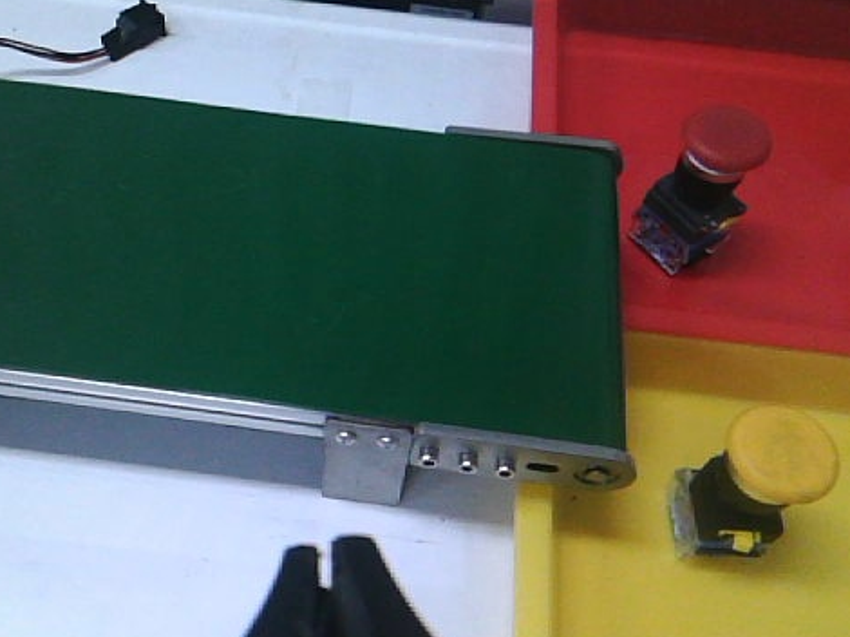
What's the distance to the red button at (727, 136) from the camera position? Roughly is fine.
About 39 cm

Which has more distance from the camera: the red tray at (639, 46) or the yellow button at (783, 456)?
The red tray

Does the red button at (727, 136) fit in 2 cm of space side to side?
No

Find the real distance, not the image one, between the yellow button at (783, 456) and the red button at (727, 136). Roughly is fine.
About 15 cm

